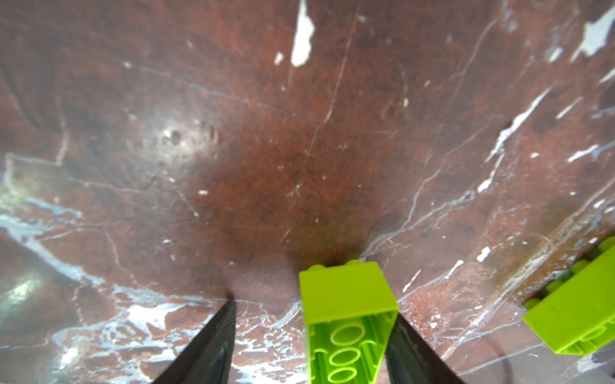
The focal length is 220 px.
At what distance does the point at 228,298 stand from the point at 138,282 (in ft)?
0.110

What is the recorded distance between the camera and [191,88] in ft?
0.175

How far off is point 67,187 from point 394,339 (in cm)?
11.2

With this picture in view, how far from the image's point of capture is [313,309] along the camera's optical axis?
0.070m

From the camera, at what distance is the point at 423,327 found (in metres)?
0.130

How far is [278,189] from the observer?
0.231 feet

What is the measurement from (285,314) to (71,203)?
0.284 ft

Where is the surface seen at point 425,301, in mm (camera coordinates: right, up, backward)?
(64, -55, -116)

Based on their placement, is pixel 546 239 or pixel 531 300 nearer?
pixel 546 239

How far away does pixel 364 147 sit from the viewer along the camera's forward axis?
67 millimetres

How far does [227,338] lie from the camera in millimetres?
83

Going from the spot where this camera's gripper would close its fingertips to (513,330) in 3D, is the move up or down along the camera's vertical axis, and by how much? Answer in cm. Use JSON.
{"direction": "down", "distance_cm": 4.0}

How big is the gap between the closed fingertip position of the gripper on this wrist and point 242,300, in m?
0.028

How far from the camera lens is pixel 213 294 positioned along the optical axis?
0.088 m

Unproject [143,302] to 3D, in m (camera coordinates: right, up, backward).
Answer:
(-0.065, -0.042, -0.086)

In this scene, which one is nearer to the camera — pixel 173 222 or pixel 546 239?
pixel 173 222

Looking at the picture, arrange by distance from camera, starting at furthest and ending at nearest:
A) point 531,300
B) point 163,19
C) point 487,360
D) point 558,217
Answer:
1. point 487,360
2. point 531,300
3. point 558,217
4. point 163,19

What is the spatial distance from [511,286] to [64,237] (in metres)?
0.202

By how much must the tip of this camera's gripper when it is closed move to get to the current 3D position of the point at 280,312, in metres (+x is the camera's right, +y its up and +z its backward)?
(-0.011, -0.001, -0.006)

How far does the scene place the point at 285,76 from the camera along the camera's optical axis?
0.055 m

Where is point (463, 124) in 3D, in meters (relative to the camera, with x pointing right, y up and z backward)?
(0.050, 0.020, -0.068)

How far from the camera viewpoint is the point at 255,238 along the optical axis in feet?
0.257

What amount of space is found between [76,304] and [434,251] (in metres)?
0.147

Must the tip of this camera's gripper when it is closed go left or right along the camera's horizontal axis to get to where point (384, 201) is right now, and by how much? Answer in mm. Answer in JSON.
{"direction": "right", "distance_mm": 29}

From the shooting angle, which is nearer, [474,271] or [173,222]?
[173,222]

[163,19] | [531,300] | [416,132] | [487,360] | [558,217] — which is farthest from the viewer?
[487,360]

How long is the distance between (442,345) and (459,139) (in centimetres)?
14.3
